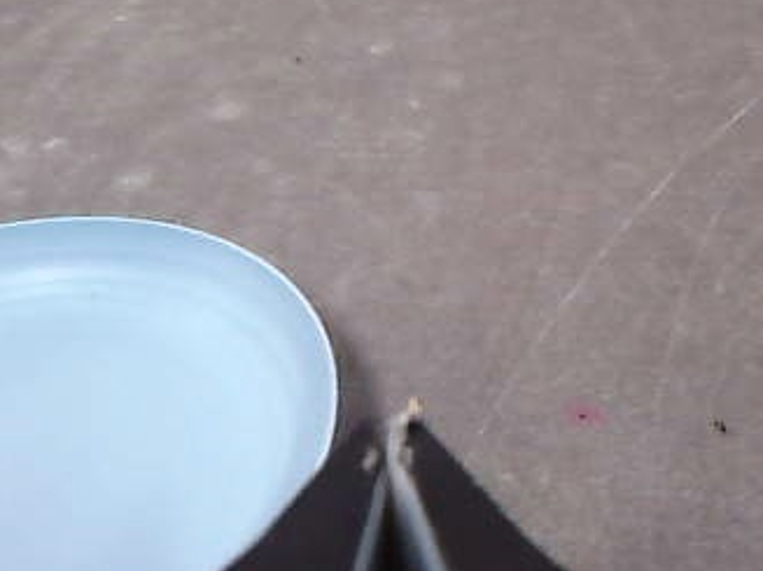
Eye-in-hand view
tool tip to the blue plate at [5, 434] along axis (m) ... 0.151
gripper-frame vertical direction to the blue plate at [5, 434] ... down
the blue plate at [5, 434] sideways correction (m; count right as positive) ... -0.111
